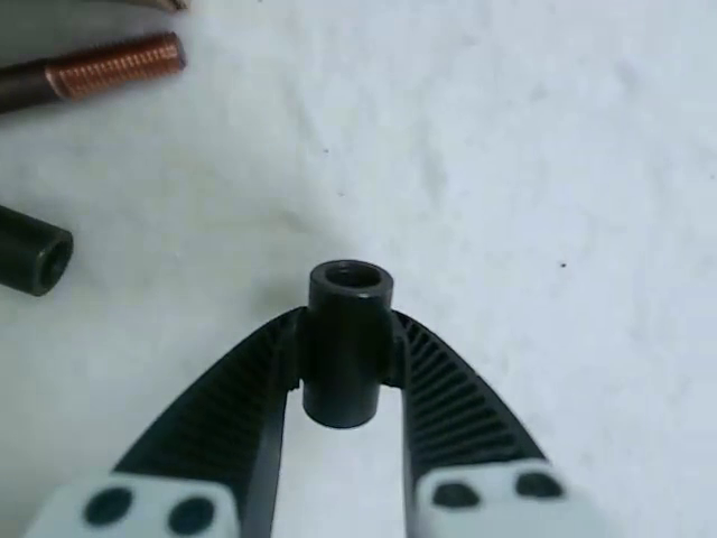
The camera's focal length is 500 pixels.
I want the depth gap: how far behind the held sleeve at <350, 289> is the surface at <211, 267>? The gap is 26 millimetres.
